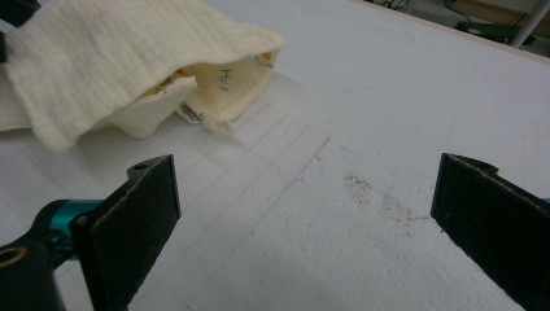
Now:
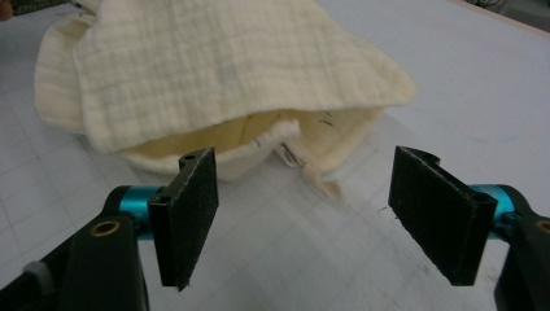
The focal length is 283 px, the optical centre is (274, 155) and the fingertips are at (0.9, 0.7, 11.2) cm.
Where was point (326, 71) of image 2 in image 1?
[218, 39]
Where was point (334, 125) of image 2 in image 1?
[229, 89]
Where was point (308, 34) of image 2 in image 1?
[196, 20]
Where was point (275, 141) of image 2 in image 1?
[178, 89]
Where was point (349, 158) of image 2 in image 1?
[244, 112]
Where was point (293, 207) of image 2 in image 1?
[196, 152]
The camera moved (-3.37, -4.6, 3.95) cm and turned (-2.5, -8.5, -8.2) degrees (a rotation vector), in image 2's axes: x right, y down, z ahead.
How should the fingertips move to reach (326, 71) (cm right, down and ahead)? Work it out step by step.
Match in image 1: (218, 39)
Lens distortion: small
With the camera's turn undone = (218, 39) rotated by (2.5, 8.5, 8.2) degrees = (278, 22)
Parallax in y = 22 - 71 = -49 px
Pixels from centre = 22 - 155 = -133 px
Depth = (focal length * move down - pixels from centre * move ahead) / parallax = (283 * (-4.6) - (-133) * 3.95) / (-49) = (-1301.8 - (-525.35)) / (-49) = -776.45 / (-49) = 15.8 cm
Right of the camera = (x - centre x) * depth / focal length = (326 - 274) * 15.8 / 283 = 2.9 cm
Down from the camera = (y - centre y) * depth / focal length = (71 - 155) * 15.8 / 283 = -4.7 cm
From the fingertips = (right, down, depth) - fingertips = (2.9, -4.7, 15.8) - (0.9, 0.7, 11.2) = (2.0, -5.4, 4.6) cm
Would closing now pinch that exact spot? no
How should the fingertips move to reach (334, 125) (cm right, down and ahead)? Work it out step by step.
Match in image 1: (229, 89)
Lens distortion: small
With the camera's turn undone = (229, 89) rotated by (2.5, 8.5, 8.2) degrees = (282, 74)
Parallax in x = 282 - 334 = -52 px
Pixels from centre = 282 - 274 = 8 px
Depth = (focal length * move right - pixels from centre * move ahead) / parallax = (283 * (-3.37) - 8 * 3.95) / (-52) = (-953.71 - 31.6) / (-52) = -985.31 / (-52) = 18.9 cm
Right of the camera = (x - centre x) * depth / focal length = (334 - 274) * 18.9 / 283 = 4.0 cm
Down from the camera = (y - centre y) * depth / focal length = (125 - 155) * 18.9 / 283 = -2.0 cm
From the fingertips = (right, down, depth) - fingertips = (4.0, -2.0, 18.9) - (0.9, 0.7, 11.2) = (3.1, -2.7, 7.7) cm
Would closing now pinch that exact spot? no
